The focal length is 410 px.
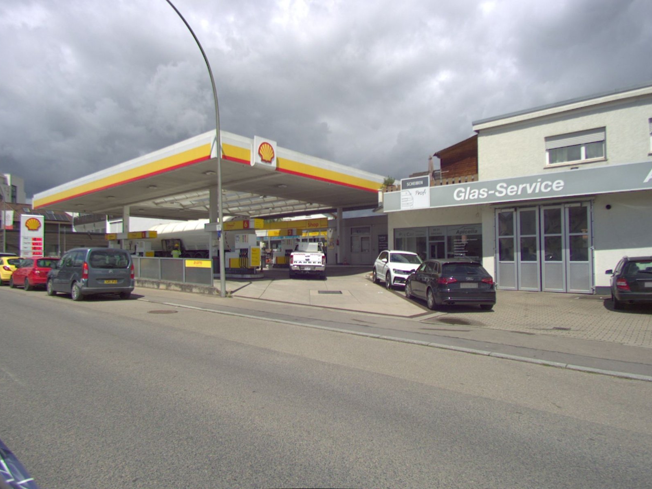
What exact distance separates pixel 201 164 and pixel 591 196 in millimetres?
15014

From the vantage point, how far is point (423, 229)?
21207 mm

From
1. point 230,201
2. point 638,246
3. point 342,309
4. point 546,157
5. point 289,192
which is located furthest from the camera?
point 230,201

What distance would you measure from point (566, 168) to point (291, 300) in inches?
470

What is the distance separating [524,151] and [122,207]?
2633cm

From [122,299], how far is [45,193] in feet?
65.2

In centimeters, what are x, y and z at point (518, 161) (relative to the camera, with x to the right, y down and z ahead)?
(816, -342, 1753)

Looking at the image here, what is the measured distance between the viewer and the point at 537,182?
16020 mm

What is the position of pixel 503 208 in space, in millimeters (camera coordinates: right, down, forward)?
(7672, -1500, 17834)

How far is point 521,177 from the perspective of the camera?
16382mm

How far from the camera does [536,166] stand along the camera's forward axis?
17043 millimetres

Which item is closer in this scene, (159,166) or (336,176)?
(159,166)

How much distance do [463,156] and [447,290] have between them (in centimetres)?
1041

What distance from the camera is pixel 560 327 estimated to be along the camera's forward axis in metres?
9.02

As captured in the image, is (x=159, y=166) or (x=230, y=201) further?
(x=230, y=201)

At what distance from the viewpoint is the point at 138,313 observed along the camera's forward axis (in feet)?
35.2

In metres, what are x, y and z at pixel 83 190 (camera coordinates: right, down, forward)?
(-14.40, -3.13, 23.75)

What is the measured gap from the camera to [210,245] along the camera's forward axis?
22305 mm

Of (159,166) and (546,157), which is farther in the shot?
(159,166)

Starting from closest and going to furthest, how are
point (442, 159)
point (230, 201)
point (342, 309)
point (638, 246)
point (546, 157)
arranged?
1. point (342, 309)
2. point (638, 246)
3. point (546, 157)
4. point (442, 159)
5. point (230, 201)

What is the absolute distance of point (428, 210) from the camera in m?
21.0

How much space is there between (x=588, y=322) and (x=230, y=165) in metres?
13.8

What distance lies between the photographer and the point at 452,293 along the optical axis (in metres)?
11.0
